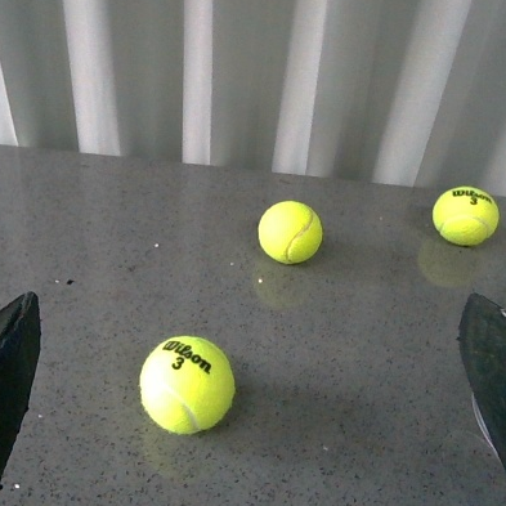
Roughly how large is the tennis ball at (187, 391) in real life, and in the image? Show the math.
True size ≈ 6.6 cm
Edge pixels: (181, 336), (193, 433)
Size in pixels = √((193 - 181)² + (433 - 336)²) = 98 px
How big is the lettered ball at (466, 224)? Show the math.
True size ≈ 6.7 cm
Edge pixels: (466, 187), (466, 245)
Size in pixels = 245 - 187 = 58 px
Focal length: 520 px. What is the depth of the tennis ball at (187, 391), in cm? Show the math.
Distance from the camera = focal length · true size / size in pixels = 520 · 6.6 / 98 = 35.0 cm
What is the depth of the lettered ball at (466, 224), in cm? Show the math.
Distance from the camera = focal length · true size / size in pixels = 520 · 6.7 / 58 = 60.1 cm
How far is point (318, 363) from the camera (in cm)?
43.6
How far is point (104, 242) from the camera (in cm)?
57.3
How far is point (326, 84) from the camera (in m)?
0.655
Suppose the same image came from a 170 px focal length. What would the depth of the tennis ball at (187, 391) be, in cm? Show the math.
Distance from the camera = focal length · true size / size in pixels = 170 · 6.6 / 98 = 11.4 cm
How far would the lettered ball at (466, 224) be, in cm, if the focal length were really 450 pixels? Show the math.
Distance from the camera = focal length · true size / size in pixels = 450 · 6.7 / 58 = 52.0 cm
